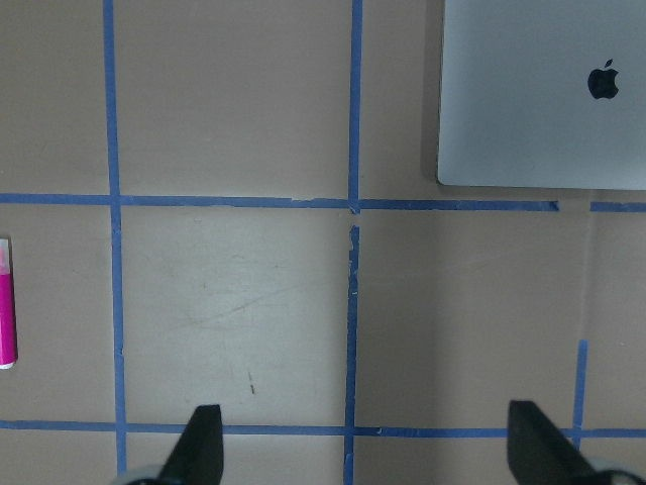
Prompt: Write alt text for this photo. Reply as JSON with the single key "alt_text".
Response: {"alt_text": "Top-down view of a greyish surface divided by blue lines, with a closed silver laptop at the top right, a pink pen-like object at the left edge and two dark gripper fingers at the bottom."}

Prompt: Could you estimate how far the pen at pixel (5, 304) is from the camera?
Response: roughly 47.1 centimeters

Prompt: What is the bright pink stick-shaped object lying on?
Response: A flat surface with blue lines

Prompt: depth from camera for point (475, 271)
Response: roughly 47.6 centimeters

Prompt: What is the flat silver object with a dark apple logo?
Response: A laptop

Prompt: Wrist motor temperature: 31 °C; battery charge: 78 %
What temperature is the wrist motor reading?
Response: 31 °C

